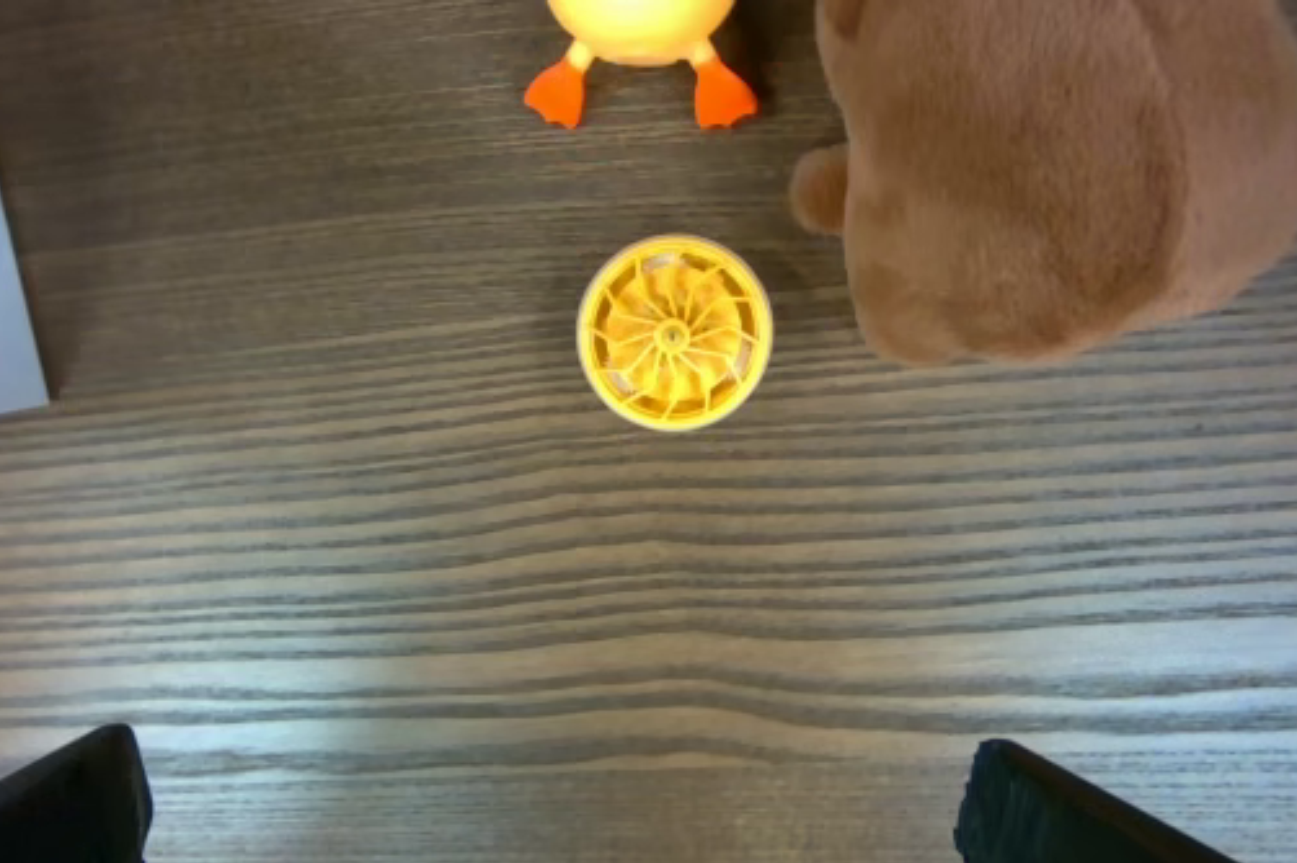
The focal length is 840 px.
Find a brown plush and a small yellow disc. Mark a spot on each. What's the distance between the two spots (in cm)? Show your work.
Brown plush: pixel (1068, 189), depth ≈ 15.6 cm
Small yellow disc: pixel (675, 306), depth ≈ 21.9 cm
Offset in the image plane ≈ 6.7 cm
Depth offset = 21.9 − 15.6 = 6.3 cm
Distance = √(offset in the image plane² + depth offset²) = √(6.7² + 6.3²) = 9.2 cm
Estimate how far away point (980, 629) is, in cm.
24.9
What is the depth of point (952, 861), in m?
0.265
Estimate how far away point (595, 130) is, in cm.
23.6
